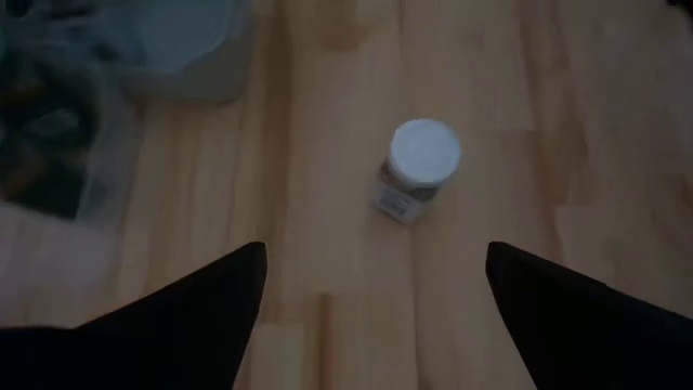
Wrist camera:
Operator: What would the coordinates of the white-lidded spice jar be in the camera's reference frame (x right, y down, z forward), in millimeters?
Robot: (44, -20, 221)
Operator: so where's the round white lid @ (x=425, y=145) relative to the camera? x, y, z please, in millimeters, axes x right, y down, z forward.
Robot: (49, -34, 225)
